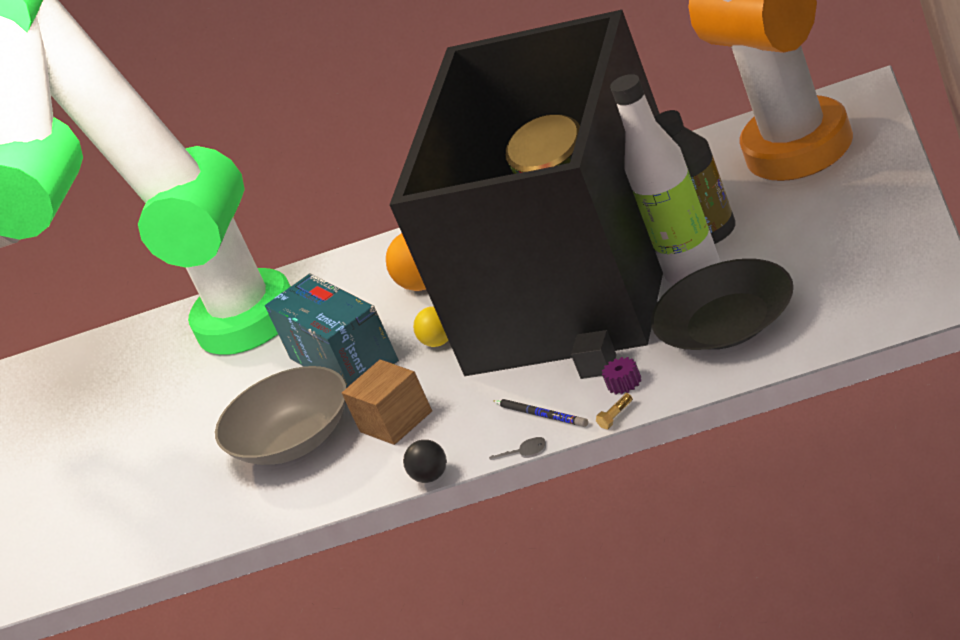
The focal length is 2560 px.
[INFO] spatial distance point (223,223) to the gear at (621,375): 0.5 m.
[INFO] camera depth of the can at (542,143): 2.7 m.
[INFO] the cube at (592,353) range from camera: 2.5 m.
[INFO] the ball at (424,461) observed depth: 2.5 m.
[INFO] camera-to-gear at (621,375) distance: 2.5 m.
